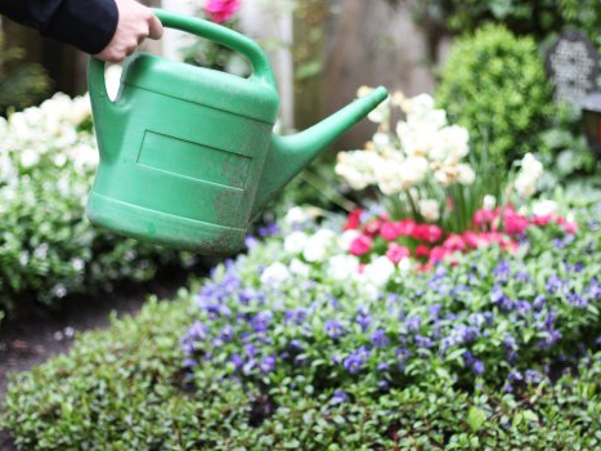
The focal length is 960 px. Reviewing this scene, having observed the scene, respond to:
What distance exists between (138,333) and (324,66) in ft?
8.04

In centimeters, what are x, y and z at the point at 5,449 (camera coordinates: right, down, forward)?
(-79, 60, 260)

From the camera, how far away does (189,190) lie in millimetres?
1763

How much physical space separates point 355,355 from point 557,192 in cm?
118

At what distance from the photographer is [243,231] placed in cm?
187

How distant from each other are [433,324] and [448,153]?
649 mm

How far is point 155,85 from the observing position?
1748 mm

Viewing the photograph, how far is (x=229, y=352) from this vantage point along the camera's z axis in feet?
9.08

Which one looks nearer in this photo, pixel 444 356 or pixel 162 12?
pixel 162 12

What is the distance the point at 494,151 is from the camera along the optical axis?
12.5ft

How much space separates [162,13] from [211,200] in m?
0.36

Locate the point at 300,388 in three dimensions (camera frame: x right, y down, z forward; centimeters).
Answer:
(0, 44, 260)

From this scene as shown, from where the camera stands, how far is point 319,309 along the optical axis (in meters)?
2.79

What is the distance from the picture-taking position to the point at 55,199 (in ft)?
11.8

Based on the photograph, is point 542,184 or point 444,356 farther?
point 542,184

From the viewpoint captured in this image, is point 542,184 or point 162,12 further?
point 542,184

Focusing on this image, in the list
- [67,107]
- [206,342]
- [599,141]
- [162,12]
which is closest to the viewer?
[162,12]

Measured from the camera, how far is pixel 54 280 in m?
3.45

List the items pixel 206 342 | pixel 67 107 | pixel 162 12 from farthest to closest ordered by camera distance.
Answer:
1. pixel 67 107
2. pixel 206 342
3. pixel 162 12

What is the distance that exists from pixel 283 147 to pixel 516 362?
1.08 meters

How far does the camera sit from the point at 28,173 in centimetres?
385

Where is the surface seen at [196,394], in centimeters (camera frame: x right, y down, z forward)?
(-29, 47, 266)

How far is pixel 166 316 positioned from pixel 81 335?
309mm
